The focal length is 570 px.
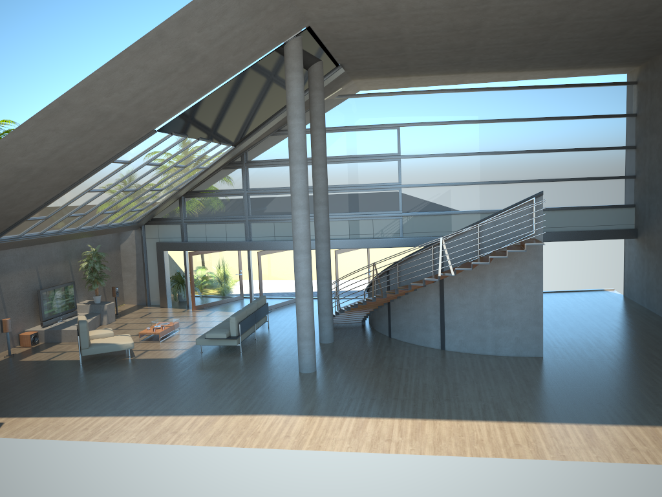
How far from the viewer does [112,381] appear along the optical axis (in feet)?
39.8

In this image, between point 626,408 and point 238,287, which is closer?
point 626,408

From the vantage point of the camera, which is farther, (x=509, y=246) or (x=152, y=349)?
(x=152, y=349)

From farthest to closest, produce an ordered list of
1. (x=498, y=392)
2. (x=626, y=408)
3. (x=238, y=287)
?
(x=238, y=287) → (x=498, y=392) → (x=626, y=408)

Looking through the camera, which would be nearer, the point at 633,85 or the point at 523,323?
the point at 523,323

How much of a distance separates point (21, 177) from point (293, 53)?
5.71m

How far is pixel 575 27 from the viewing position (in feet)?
40.7

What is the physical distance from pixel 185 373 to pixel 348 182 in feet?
26.8

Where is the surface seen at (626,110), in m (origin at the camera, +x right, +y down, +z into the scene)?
(8.99, -4.21, 17.47)

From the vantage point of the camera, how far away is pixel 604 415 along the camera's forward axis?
30.9ft

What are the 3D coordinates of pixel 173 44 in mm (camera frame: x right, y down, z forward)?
(-2481, -3215, 9036)

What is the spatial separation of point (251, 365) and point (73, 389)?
3.66m

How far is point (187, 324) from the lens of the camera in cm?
1717

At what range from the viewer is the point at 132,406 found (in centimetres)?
1062

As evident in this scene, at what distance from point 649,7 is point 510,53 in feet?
12.7

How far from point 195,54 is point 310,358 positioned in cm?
640

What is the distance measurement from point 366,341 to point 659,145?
9711mm

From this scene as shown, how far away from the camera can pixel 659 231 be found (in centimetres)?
1584

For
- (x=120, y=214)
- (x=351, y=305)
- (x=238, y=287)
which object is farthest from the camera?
(x=238, y=287)

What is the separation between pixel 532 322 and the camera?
495 inches

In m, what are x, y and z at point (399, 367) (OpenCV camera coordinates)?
(1.47, 2.55, 12.27)

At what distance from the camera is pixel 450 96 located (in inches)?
687

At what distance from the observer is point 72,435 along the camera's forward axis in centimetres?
942
